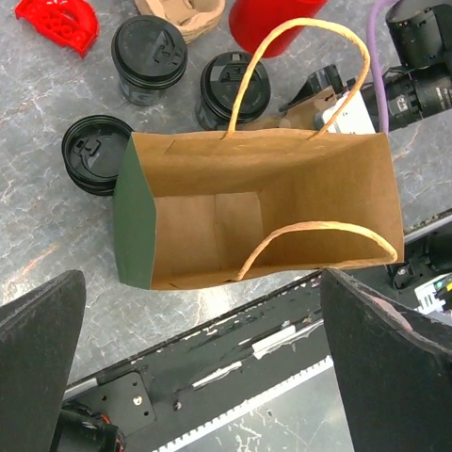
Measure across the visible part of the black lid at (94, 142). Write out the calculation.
Actual span: about 9.5 cm
Opposite edges: (81, 187), (103, 115)
Span in the image = sqrt((103 - 81)^2 + (187 - 115)^2) = 75 px
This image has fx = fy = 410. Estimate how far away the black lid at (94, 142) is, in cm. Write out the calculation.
Distance from the camera = focal length * actual span / span in the image = 410 * 9.5 / 75 = 51.9 cm
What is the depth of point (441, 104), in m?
0.413
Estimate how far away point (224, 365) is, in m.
0.552
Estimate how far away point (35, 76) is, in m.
0.529
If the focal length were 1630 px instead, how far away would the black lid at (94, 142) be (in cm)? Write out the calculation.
Distance from the camera = focal length * actual span / span in the image = 1630 * 9.5 / 75 = 206.5 cm
